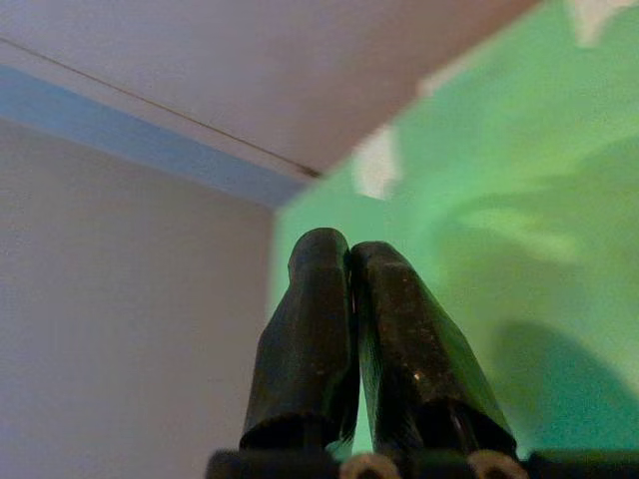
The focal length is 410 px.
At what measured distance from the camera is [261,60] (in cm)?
53.0

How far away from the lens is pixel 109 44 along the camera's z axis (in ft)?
1.681

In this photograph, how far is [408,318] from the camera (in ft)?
0.211

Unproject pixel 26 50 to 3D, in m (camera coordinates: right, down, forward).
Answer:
(-0.400, -0.252, 0.552)

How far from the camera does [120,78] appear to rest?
1.788 feet

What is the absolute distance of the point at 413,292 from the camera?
0.227 ft

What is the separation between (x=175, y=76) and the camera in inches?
21.49

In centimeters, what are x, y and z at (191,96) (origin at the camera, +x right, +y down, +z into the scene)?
(-18.1, -19.6, 57.0)

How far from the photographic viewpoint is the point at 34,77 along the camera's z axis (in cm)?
58.0

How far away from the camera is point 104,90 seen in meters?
0.609

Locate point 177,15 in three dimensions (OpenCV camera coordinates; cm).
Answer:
(-17.1, -26.3, 48.3)

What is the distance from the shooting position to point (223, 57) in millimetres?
525

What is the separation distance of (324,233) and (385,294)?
0.029 meters
